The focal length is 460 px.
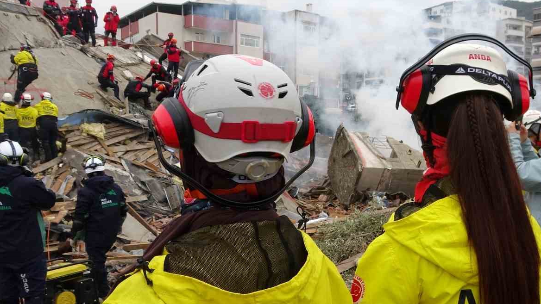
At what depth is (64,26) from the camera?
23.7m

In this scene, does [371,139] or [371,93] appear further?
[371,93]

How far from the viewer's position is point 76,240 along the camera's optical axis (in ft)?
25.6

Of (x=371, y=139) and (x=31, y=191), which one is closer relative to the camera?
(x=31, y=191)

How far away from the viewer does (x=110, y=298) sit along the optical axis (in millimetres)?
1307

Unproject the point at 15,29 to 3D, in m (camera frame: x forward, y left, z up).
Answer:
(20.50, 10.55, 5.07)

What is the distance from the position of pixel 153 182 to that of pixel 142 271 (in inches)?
461

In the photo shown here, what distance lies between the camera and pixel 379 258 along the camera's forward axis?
63.1 inches

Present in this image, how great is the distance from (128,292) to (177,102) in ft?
2.03

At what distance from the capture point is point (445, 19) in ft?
120

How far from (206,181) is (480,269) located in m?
0.94

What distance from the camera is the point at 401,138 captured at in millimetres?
24673

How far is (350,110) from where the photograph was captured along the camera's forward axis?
3085cm

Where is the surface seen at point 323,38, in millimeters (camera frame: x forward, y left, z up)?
(34785, -4029, 8508)

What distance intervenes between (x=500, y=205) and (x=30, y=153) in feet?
45.2

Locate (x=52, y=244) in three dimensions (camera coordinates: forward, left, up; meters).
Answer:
(8.94, 4.02, -1.71)

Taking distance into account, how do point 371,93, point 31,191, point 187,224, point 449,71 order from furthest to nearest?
point 371,93 > point 31,191 > point 449,71 > point 187,224

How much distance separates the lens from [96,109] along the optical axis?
50.2 feet

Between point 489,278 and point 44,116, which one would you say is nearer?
point 489,278

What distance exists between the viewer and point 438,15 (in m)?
39.4

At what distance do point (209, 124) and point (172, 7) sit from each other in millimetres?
54040

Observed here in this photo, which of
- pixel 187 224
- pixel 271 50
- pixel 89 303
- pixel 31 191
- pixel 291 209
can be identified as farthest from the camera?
pixel 271 50

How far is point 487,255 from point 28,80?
16.6m
